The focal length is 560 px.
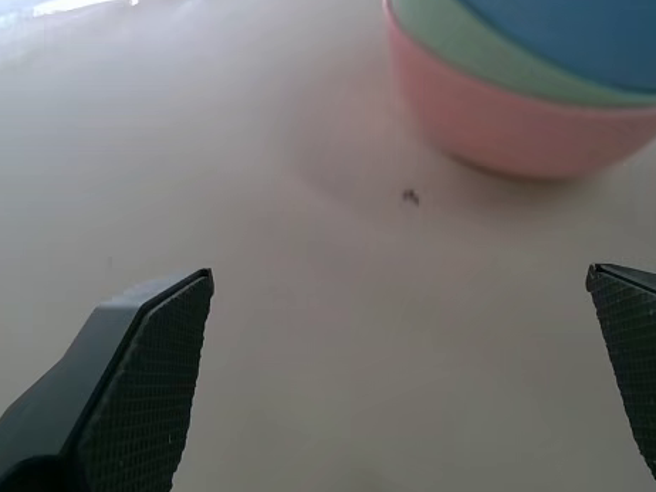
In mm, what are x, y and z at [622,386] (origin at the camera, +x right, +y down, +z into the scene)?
(48, 23, 90)

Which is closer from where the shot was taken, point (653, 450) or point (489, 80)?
point (653, 450)

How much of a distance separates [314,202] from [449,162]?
63 mm

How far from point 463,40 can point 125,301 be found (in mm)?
154

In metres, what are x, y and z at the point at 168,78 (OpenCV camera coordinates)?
(-0.076, -0.080, 0.267)

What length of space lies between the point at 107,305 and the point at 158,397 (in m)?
0.01

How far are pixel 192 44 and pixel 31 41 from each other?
0.263 feet

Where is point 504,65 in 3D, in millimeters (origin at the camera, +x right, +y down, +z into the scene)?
(60, -62, 188)

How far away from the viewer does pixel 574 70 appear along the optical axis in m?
0.18

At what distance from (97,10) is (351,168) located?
0.18m

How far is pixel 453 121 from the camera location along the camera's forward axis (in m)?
0.22

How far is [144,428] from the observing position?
72 mm

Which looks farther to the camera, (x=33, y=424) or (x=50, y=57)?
(x=50, y=57)

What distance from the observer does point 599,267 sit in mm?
98

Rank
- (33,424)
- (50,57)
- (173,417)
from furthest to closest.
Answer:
(50,57) → (173,417) → (33,424)

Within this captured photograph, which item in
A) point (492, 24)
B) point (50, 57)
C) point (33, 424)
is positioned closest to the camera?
point (33, 424)

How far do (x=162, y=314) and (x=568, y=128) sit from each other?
0.17 metres

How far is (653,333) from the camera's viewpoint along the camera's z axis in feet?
0.26

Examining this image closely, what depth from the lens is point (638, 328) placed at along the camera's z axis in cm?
8.5

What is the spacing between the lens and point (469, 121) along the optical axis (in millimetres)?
213

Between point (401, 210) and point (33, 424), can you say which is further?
point (401, 210)

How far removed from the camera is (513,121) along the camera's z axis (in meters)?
0.20

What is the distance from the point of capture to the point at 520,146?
0.21 metres
